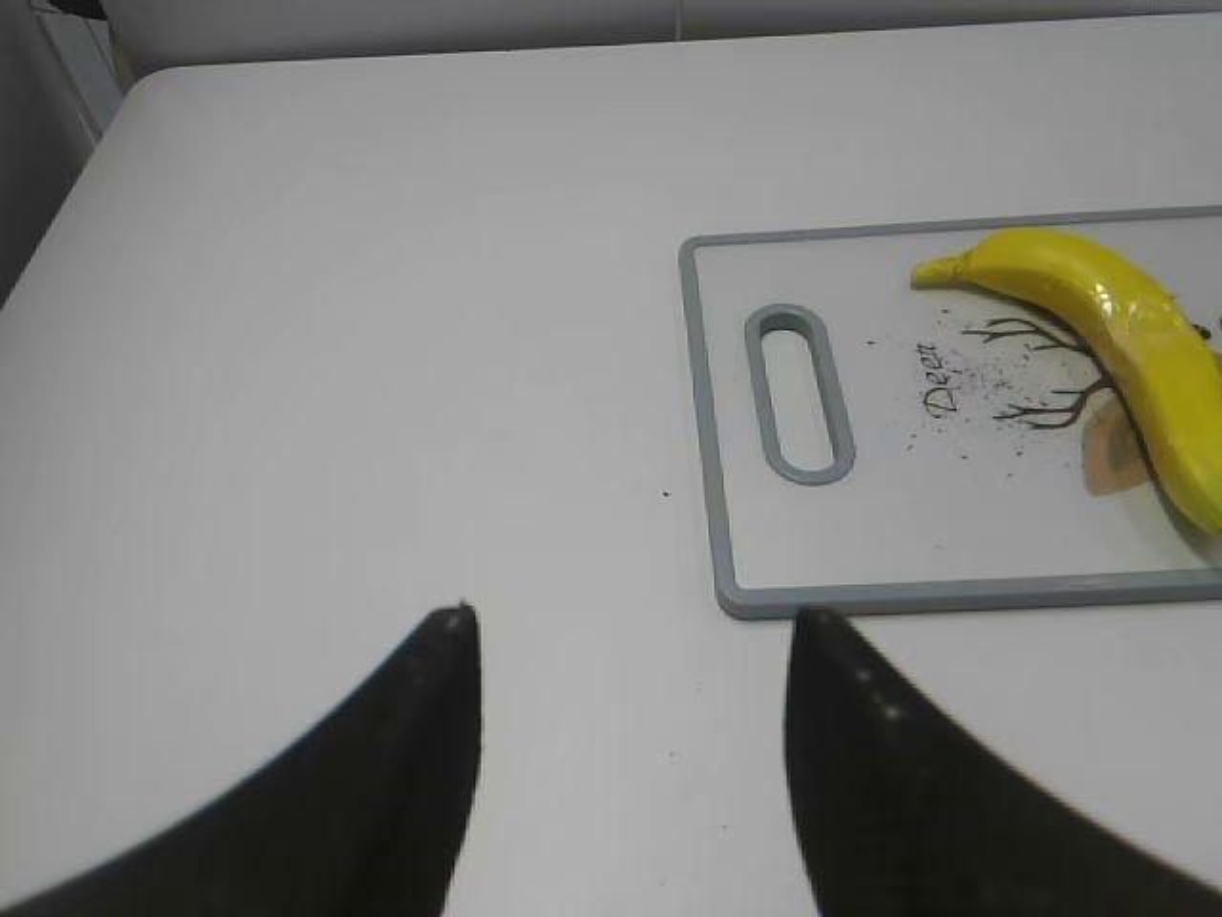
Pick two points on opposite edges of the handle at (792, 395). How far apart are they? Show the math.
Actual span ≈ 4.0 cm
Edges: (755, 404), (838, 385)
Span in the image = √((838 − 755)² + (404 − 385)²) = 85 px
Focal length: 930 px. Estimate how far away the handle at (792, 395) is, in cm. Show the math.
Distance = focal length × actual span / span in the image = 930 × 4.0 / 85 = 43.8 cm
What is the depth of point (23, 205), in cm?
60.8
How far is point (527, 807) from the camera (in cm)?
33.1
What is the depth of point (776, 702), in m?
0.350
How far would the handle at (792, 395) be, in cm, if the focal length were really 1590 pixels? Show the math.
Distance = focal length × actual span / span in the image = 1590 × 4.0 / 85 = 74.8 cm
